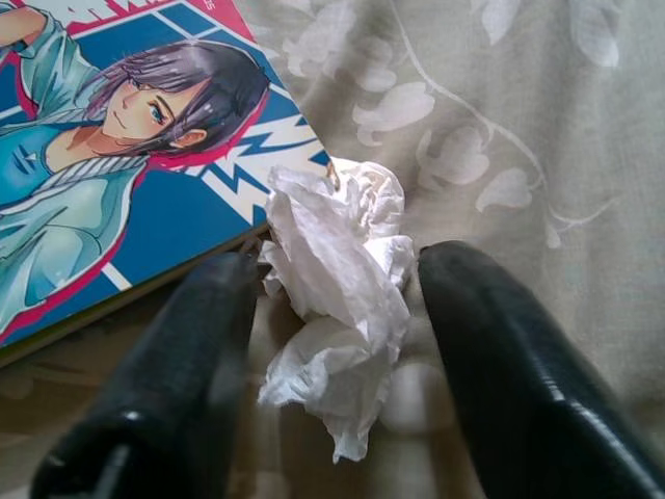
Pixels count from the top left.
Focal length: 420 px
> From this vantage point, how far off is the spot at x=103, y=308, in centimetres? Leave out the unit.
10.7
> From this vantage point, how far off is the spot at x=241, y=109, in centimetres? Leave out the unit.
12.2
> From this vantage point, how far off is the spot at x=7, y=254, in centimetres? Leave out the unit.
10.9
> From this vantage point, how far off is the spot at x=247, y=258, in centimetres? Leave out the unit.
10.5
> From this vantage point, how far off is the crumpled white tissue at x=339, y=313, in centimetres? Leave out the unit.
9.1
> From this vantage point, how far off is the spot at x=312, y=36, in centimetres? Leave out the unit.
14.3
